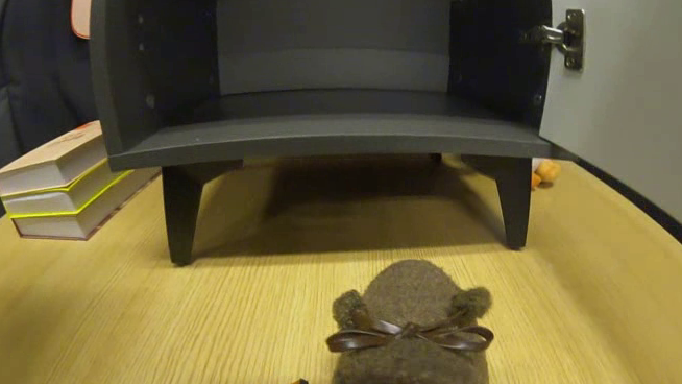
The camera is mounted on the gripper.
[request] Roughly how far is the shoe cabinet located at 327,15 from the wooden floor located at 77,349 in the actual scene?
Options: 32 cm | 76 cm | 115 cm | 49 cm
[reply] 49 cm
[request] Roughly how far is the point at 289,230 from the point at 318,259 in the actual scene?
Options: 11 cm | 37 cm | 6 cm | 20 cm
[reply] 6 cm
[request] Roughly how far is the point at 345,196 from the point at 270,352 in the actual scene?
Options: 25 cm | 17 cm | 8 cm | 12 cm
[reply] 25 cm
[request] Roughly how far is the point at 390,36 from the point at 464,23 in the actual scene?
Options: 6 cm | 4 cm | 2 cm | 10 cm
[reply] 10 cm
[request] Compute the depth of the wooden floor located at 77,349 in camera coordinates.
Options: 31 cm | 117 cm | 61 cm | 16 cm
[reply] 16 cm
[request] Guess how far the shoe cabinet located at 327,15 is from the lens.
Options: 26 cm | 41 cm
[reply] 41 cm
